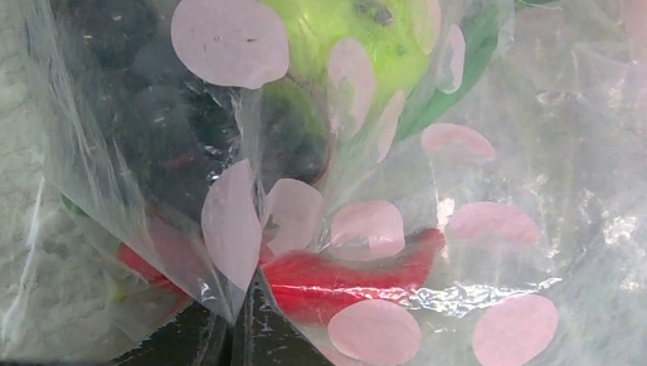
From the viewpoint of this photo, point [108, 272] is 0.182 m away.
From the viewpoint of this photo, point [176, 66] is 0.120 m away.
From the viewpoint of this photo, point [0, 154] is 0.167 m away.
From the viewpoint of this photo, point [30, 116] is 0.173 m away.
